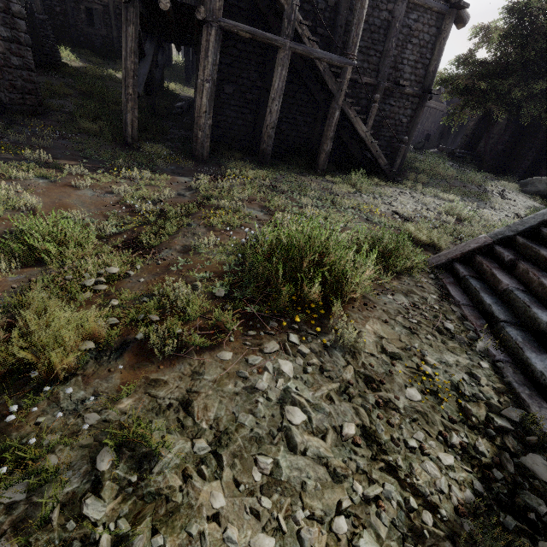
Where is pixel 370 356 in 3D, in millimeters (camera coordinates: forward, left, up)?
(2861, -1015, -872)

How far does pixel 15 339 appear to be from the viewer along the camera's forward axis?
7.03 ft

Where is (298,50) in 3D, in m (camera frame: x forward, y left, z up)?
(8.96, -0.83, 7.29)

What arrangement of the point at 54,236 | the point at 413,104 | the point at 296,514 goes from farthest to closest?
the point at 413,104 → the point at 54,236 → the point at 296,514

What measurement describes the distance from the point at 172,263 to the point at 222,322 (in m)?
1.43

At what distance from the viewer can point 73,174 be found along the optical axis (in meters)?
6.72

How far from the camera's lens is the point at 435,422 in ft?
7.66

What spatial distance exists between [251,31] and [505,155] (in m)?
28.0

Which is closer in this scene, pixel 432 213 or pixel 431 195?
pixel 432 213

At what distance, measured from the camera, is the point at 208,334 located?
272cm

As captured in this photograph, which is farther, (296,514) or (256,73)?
(256,73)

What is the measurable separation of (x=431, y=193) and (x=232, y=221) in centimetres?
1051

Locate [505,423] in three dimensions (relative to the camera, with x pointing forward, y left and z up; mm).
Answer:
(2383, -2022, -1307)

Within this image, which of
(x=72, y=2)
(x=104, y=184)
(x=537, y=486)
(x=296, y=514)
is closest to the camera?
(x=296, y=514)

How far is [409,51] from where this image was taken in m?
11.7

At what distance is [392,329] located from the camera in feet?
10.9

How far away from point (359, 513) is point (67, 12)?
26734mm

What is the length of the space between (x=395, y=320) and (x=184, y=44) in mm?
18141

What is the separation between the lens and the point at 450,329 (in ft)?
11.5

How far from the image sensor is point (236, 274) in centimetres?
364

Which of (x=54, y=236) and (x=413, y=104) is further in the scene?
(x=413, y=104)

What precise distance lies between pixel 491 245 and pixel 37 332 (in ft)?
20.4

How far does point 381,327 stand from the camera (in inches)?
130
